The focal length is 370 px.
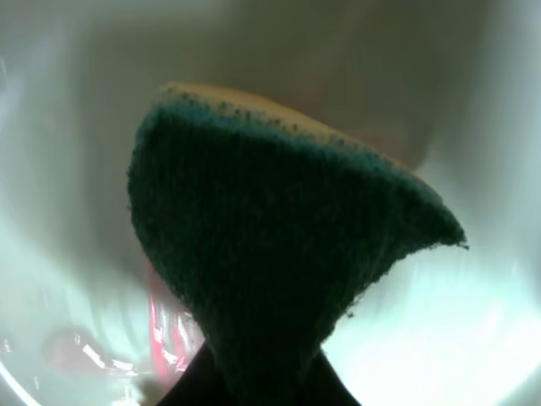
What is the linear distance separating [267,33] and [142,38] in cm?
2.2

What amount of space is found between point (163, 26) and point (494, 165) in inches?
3.09

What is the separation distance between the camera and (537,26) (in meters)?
0.071

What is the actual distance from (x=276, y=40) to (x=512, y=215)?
0.241 ft

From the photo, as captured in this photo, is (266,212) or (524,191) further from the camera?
(524,191)

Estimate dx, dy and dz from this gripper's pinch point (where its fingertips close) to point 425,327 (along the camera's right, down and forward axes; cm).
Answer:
(4.5, -0.1, 0.3)

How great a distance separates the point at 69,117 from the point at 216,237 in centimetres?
3.8

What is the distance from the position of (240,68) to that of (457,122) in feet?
0.161

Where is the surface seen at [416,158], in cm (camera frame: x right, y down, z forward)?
(3.2, -1.0, 8.2)

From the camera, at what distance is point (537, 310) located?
105 mm

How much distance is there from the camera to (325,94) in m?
0.071

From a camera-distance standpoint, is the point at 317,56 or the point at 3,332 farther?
the point at 3,332

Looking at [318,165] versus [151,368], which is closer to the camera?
[318,165]

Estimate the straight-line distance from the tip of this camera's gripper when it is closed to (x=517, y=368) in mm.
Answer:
82

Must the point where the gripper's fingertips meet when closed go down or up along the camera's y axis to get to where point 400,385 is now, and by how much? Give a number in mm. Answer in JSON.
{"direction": "down", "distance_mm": 19}

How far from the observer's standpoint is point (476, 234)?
3.71 inches

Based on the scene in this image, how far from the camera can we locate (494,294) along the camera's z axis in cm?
10.0

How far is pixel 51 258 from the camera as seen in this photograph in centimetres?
8.3

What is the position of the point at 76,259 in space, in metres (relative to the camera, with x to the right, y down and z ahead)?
(-0.046, 0.013, 0.084)

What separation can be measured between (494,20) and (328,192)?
5.0 centimetres

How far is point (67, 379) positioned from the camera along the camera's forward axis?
97 mm

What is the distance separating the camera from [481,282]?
97 millimetres

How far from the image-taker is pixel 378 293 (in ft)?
0.306

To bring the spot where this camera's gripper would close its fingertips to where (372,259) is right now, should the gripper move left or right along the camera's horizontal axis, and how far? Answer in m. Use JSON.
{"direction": "right", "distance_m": 0.022}

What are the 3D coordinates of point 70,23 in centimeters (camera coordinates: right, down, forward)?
(-3.5, -3.1, 6.2)
